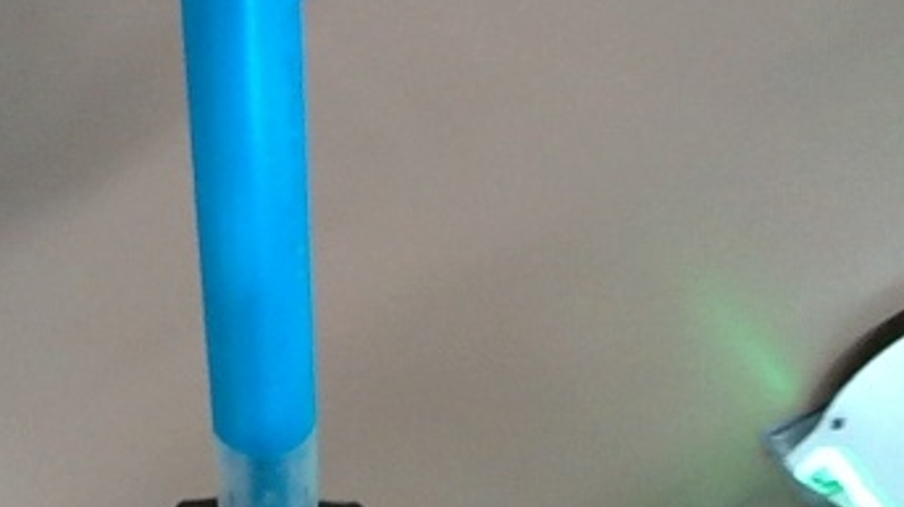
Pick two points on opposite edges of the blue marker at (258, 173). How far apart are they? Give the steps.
Real size ≈ 1.4 cm
Opposite edges: (194, 176), (307, 171)
Size in the image = √((307 − 194)² + (176 − 171)²) = 113 px
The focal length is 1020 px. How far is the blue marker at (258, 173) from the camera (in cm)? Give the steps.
Distance from the camera = focal length × real size ÷ size in the image = 1020 × 1.4 ÷ 113 = 12.6 cm
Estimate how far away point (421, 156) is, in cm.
35.5
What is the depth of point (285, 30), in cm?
11.9
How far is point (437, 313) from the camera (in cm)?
41.5
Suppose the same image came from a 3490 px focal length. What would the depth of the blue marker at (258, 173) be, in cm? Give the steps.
Distance from the camera = focal length × real size ÷ size in the image = 3490 × 1.4 ÷ 113 = 43.2 cm
